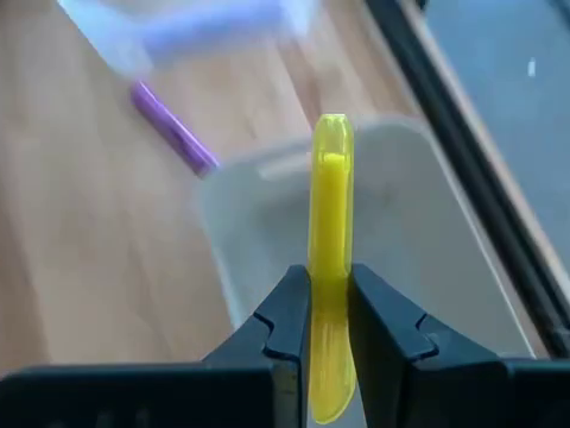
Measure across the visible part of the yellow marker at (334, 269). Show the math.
True size ≈ 1.1 cm
Opposite edges: (308, 269), (350, 269)
Size in the image = 350 - 308 = 42 px
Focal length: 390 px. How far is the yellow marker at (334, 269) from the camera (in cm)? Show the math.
Depth = focal length * true size / size in the image = 390 * 1.1 / 42 = 10.2 cm
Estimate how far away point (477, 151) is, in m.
0.301
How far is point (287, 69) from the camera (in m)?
0.328
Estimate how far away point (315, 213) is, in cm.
9.7
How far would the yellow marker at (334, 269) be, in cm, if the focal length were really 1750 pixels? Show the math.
Depth = focal length * true size / size in the image = 1750 * 1.1 / 42 = 45.8 cm
